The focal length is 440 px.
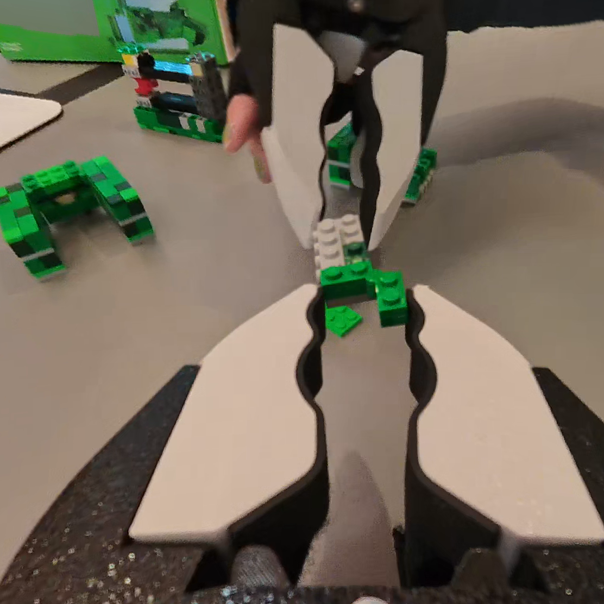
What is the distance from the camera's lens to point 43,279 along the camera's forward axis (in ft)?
0.91

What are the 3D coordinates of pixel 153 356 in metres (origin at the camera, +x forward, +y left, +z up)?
(0.228, 0.069, -0.028)

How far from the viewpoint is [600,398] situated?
176 millimetres

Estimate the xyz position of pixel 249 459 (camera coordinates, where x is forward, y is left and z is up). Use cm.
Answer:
(7.5, 0.8, -2.7)

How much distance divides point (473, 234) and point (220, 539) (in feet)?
0.82

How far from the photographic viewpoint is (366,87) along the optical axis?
202mm

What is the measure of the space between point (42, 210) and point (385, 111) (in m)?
0.22

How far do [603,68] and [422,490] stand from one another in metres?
0.56

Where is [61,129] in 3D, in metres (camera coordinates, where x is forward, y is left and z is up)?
(0.429, 0.203, 0.149)

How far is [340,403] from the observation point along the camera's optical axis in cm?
19.4

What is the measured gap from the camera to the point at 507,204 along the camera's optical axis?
28.6 cm

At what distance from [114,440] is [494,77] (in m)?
0.50

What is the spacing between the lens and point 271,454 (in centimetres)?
7.5

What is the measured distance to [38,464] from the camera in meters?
0.19

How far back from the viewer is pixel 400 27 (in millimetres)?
203

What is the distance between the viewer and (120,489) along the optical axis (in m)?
0.07
